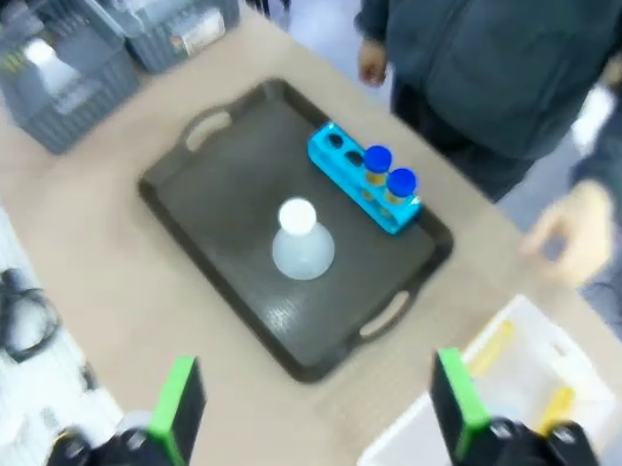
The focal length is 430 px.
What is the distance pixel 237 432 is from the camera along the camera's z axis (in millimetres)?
512

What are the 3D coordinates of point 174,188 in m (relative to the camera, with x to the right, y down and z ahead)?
(-0.206, -0.068, 0.624)

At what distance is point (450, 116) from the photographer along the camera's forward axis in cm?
62.2

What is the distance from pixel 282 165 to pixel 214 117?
14.7 centimetres

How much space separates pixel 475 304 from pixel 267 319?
284 millimetres

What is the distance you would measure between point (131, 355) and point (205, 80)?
462 mm

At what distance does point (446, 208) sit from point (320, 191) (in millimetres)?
185

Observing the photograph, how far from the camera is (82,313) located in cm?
56.9

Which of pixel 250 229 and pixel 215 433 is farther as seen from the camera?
pixel 250 229

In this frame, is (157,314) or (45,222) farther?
(45,222)

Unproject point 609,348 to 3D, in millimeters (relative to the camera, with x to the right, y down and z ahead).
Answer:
(450, 172, 519)

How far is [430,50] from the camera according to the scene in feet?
1.827

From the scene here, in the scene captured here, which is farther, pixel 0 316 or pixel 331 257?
pixel 0 316

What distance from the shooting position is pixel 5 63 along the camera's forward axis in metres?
0.674

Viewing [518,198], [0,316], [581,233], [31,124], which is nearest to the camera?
[581,233]

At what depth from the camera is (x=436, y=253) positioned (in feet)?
1.879

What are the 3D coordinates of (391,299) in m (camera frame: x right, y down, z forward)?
(0.106, 0.087, 0.557)

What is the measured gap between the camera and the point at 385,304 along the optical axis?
1.822 feet

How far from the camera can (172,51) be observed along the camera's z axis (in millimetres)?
671

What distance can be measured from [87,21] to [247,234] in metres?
0.618

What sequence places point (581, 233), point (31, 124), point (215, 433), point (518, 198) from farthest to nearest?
point (518, 198) > point (31, 124) > point (215, 433) > point (581, 233)

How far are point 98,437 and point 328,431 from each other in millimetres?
426

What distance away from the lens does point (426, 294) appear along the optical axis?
564 mm
